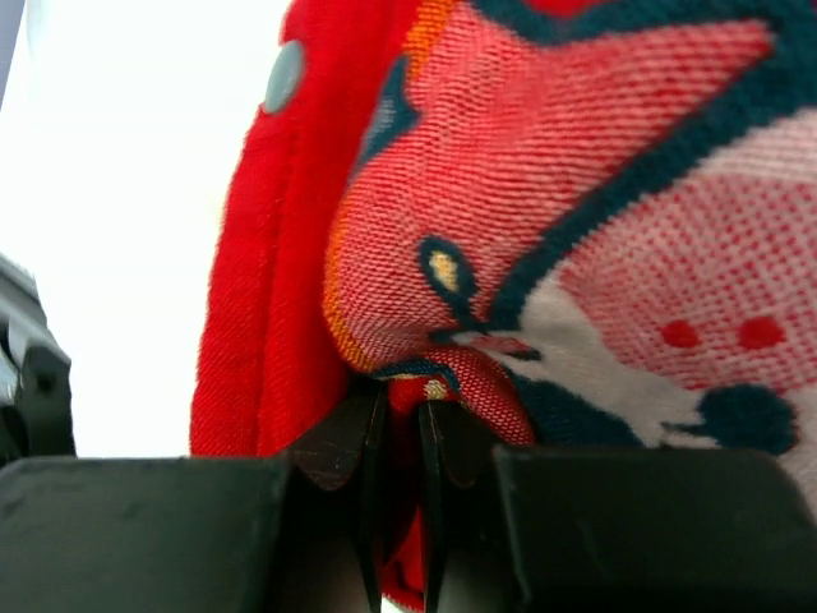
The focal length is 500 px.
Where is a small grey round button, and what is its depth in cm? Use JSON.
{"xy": [284, 74], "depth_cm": 11.8}
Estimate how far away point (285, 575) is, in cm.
3.6
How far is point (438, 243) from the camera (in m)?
0.096
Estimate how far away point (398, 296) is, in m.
0.104
